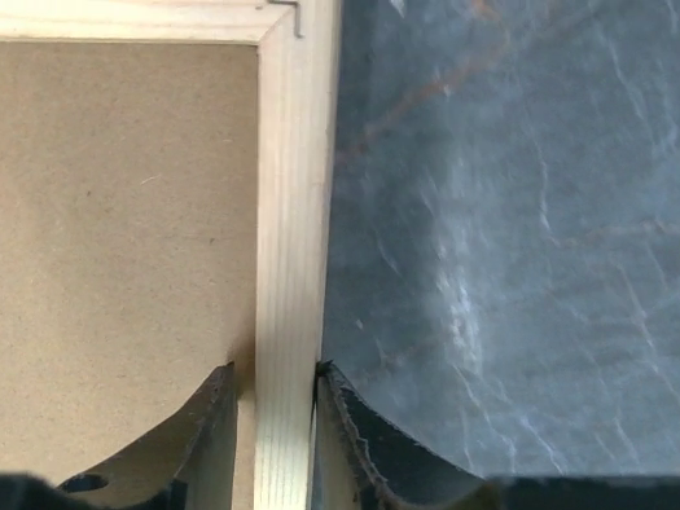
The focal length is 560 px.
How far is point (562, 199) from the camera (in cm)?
13.2
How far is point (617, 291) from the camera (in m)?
0.14
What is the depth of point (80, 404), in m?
0.17
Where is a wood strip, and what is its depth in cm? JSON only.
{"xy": [298, 61], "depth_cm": 12.5}
